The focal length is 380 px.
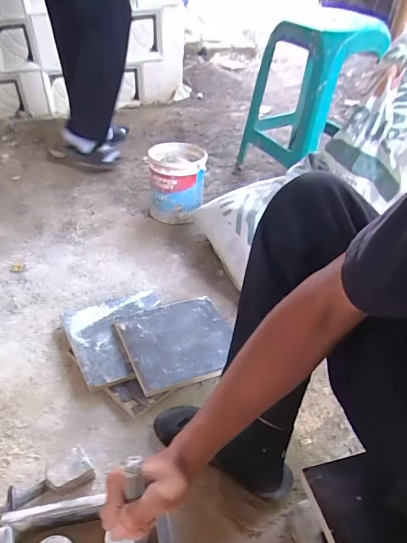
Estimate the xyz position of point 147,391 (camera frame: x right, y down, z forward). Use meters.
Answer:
(-0.115, 0.242, 0.727)

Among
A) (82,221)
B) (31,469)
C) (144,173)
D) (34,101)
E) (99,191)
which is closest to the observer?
(31,469)

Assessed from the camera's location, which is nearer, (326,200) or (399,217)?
(399,217)

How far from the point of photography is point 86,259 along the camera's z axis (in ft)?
3.72

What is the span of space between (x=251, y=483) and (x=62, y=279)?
74.9cm

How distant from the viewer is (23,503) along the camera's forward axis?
0.55 meters

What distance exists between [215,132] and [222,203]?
0.94 metres

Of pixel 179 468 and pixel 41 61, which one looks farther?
pixel 41 61

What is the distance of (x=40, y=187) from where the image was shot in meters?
1.41

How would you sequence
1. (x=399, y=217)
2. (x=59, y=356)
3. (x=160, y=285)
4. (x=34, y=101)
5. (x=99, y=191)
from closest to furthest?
1. (x=399, y=217)
2. (x=59, y=356)
3. (x=160, y=285)
4. (x=99, y=191)
5. (x=34, y=101)

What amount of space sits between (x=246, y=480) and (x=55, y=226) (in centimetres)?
95.6

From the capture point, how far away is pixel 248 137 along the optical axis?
1729mm

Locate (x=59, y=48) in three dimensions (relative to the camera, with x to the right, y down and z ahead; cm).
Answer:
(-57.2, -82.1, 166.0)

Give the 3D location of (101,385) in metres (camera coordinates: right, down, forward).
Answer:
(-0.214, 0.240, 0.750)

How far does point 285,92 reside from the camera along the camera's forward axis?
249.0 centimetres

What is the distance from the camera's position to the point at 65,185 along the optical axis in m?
1.42

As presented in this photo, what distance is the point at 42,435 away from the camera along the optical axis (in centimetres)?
67.8

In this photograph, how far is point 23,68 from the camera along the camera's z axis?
1761mm

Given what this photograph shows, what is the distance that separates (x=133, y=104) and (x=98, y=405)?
182.1cm

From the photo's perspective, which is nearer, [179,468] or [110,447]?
[179,468]

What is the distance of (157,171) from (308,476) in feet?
3.16

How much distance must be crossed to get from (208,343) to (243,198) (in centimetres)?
41.0

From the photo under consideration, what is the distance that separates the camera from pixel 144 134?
5.984 ft
